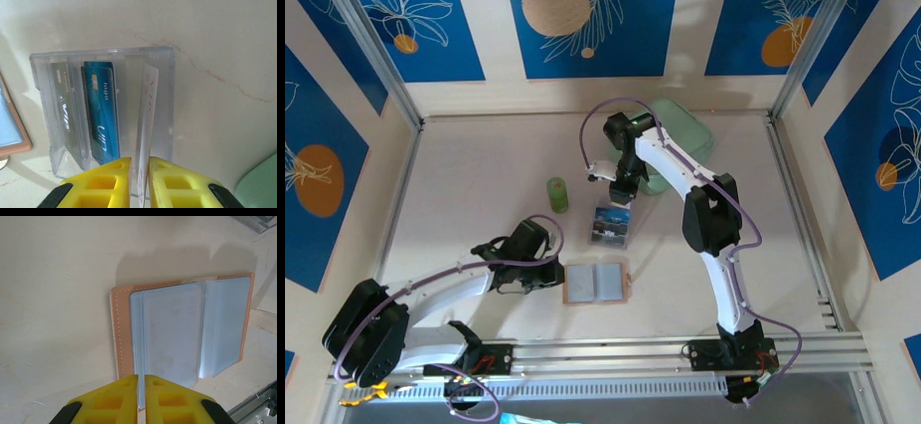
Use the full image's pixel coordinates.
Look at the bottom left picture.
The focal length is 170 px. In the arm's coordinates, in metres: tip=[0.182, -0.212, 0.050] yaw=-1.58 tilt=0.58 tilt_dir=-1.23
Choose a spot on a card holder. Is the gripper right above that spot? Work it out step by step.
Card holder: at (182, 337)
Going straight down, the gripper lands at: (117, 359)
Offset right in the image ≈ 0.055 m
Offset up in the image ≈ 0.007 m
Image right, in the arm's axes = (cos(yaw), sin(yaw)) = (cos(-1.58), sin(-1.58)) = (-0.009, -1.000)
Image up, in the arm's axes = (-sin(yaw), cos(yaw)) = (1.000, -0.009)
Move = offset right * image right + offset up * image up = 0.055 * (-0.009, -1.000) + 0.007 * (1.000, -0.009) = (0.007, -0.055) m
Target = tip + move = (0.182, -0.212) + (0.007, -0.055) = (0.189, -0.267) m
Length of the move = sqrt(0.007^2 + (-0.055)^2) = 0.055 m
Lined up (within 0.02 m)? 0.055 >= 0.02, so no
